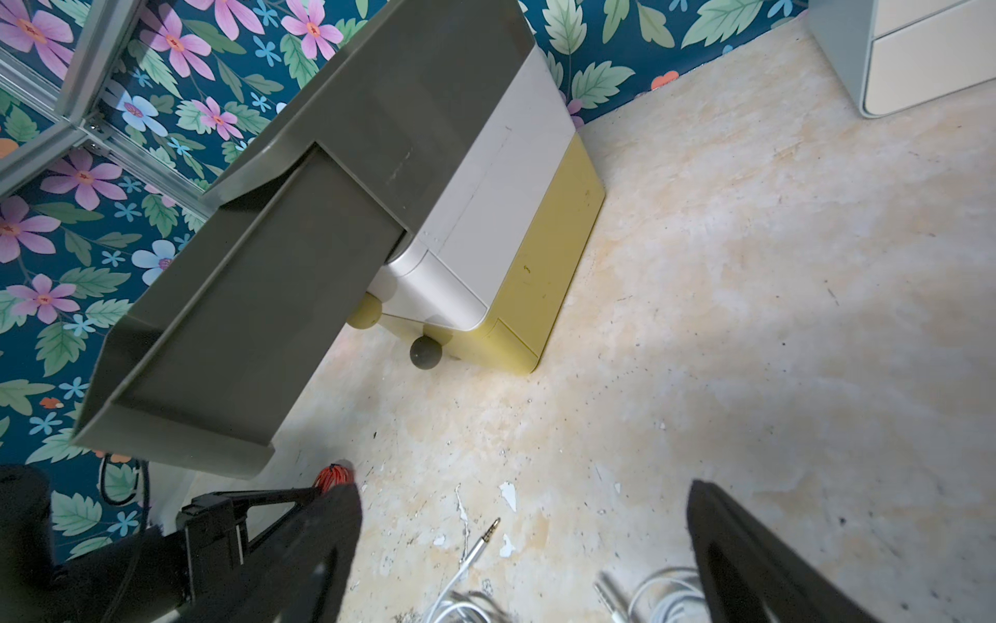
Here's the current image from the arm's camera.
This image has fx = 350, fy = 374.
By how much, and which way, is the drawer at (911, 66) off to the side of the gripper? 24.5 centimeters right
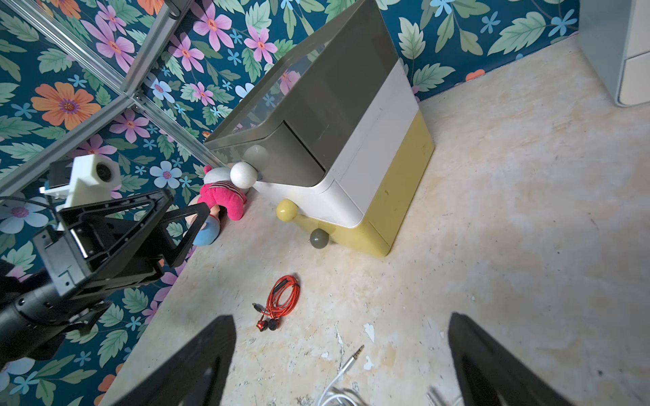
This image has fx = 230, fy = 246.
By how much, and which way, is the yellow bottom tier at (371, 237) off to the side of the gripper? 4.1 centimeters right
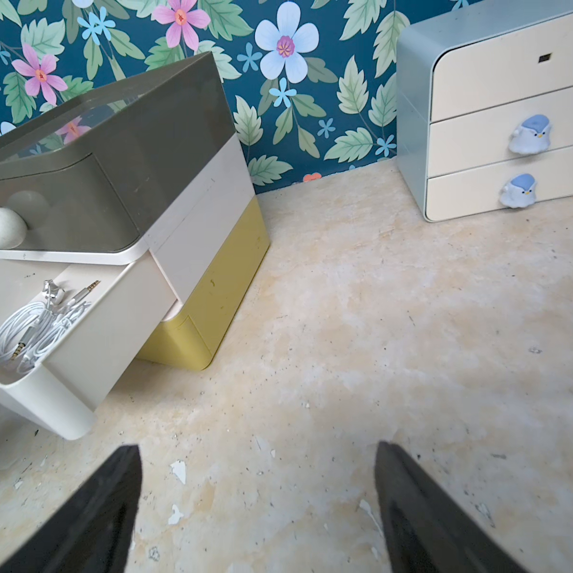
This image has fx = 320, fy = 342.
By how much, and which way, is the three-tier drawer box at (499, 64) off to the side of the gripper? 21.1 centimeters right
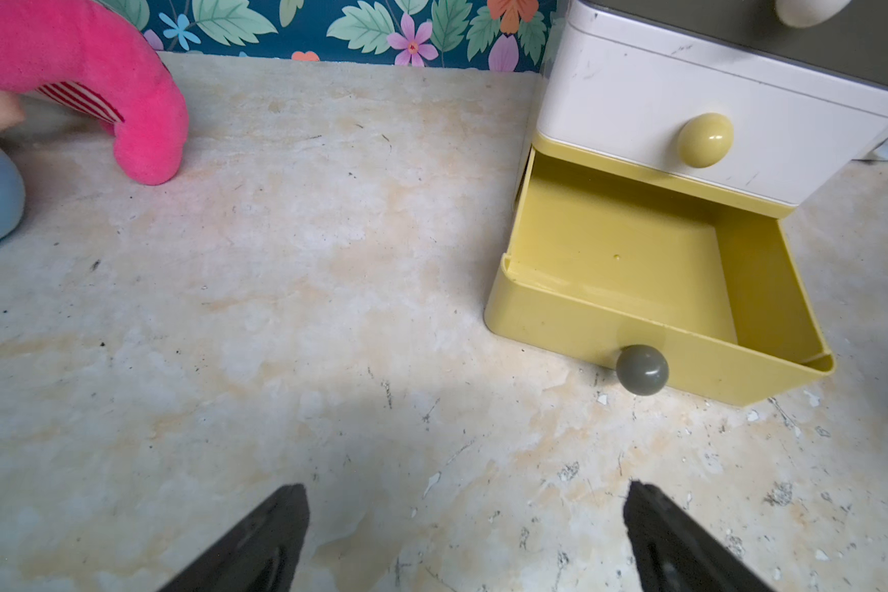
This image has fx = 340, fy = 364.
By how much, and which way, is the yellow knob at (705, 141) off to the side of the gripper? 13.7 centimeters right
